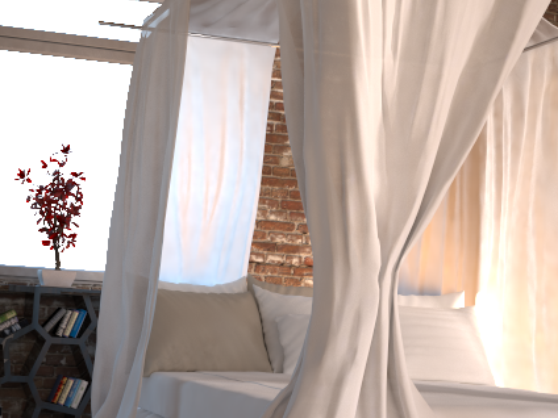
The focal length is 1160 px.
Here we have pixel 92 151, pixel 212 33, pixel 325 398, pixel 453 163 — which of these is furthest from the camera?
pixel 92 151

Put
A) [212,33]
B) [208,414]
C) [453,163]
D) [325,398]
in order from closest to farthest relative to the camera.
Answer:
1. [325,398]
2. [453,163]
3. [208,414]
4. [212,33]

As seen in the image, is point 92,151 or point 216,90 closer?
point 216,90

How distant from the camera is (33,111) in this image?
665cm

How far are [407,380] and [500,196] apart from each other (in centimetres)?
272

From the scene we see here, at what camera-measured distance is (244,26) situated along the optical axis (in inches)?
221

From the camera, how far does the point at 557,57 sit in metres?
5.50

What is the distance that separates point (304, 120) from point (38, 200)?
3.02 metres

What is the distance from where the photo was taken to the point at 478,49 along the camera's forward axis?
3618mm

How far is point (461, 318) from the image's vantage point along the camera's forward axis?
18.9 ft

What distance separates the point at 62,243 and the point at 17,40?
4.11 feet

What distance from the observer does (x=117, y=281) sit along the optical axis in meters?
5.29

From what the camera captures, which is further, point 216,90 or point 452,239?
point 452,239

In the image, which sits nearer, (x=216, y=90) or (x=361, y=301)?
(x=361, y=301)

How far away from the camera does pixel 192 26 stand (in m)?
5.54

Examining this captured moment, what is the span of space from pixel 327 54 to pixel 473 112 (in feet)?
1.58

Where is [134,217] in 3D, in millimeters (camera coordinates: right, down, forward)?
(-642, 38, 5148)

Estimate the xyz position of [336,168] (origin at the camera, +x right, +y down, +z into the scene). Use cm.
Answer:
(16, -12, 340)

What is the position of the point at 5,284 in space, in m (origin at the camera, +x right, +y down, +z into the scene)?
(-1.46, 0.41, 6.14)

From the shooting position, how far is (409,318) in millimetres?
5636

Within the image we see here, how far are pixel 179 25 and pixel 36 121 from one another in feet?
6.96

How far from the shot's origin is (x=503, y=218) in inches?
232

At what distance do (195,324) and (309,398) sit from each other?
6.31 ft
